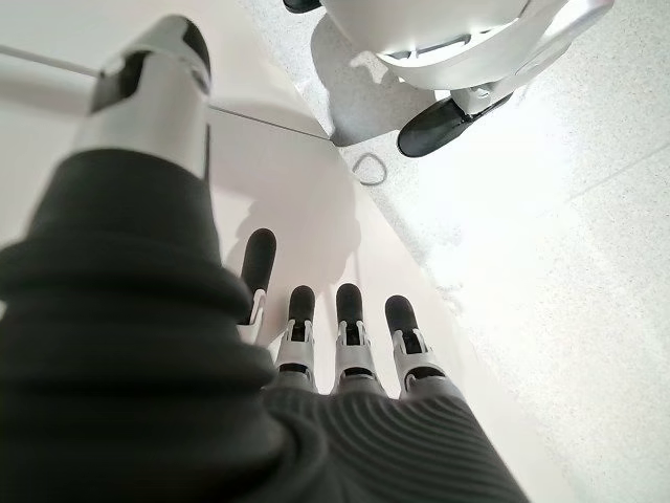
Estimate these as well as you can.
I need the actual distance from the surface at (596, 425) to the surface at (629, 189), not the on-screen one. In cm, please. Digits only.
40.4
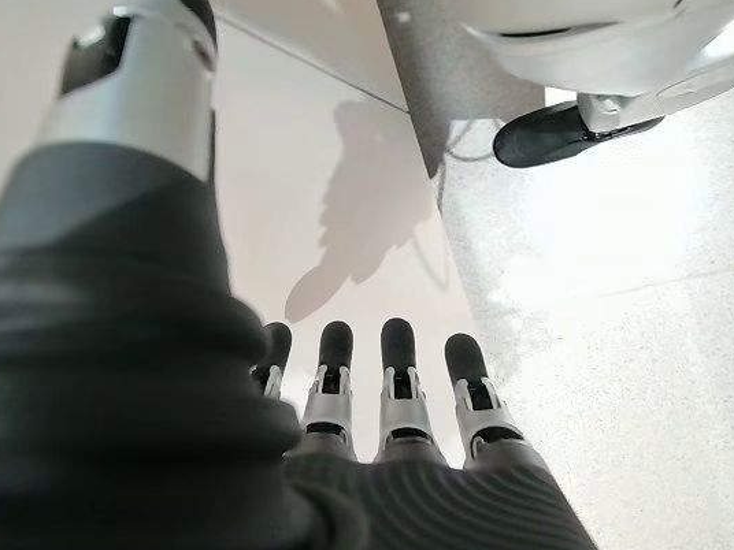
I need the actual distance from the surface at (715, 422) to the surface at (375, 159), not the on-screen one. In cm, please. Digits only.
53.0
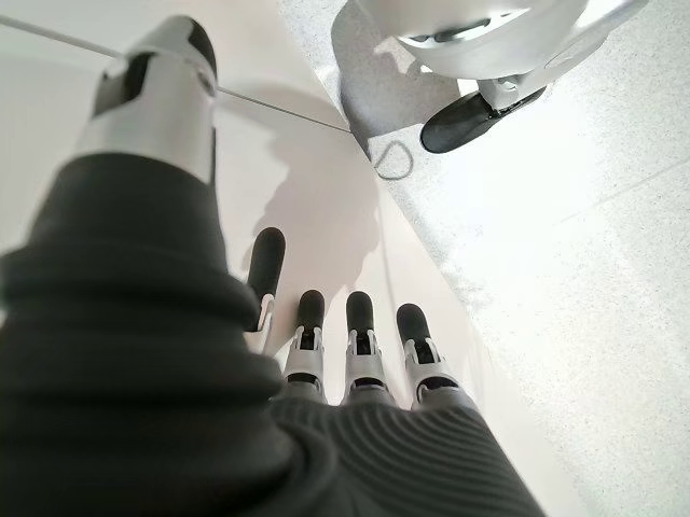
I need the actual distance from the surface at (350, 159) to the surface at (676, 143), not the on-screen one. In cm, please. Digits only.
45.0
